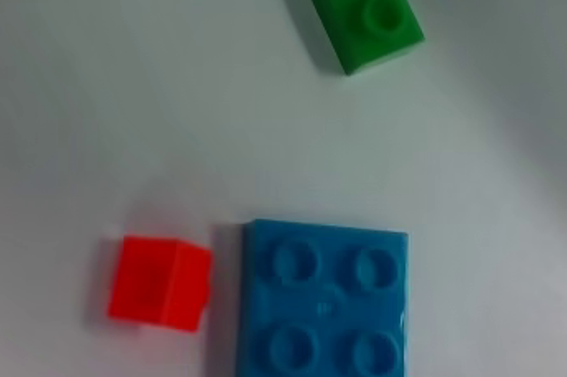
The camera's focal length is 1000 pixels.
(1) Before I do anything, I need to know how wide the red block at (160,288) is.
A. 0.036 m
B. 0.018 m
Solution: B.
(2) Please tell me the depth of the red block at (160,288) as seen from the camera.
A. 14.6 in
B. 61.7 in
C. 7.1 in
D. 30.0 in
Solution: C.
